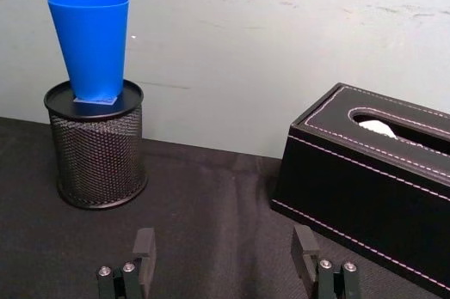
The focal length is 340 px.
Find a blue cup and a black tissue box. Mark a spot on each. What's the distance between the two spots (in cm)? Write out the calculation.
Blue cup: at (89, 21), depth ≈ 25.2 cm
Black tissue box: at (393, 199), depth ≈ 25.0 cm
Gap across the image ≈ 26.3 cm
Depth gap = 25.2 − 25.0 = 0.2 cm
Straight-line distance = √(gap across the image² + depth gap²) = √(26.3² + 0.2²) = 26.3 cm
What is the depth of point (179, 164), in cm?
37.7
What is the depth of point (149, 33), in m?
0.62
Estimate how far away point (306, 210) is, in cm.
30.6
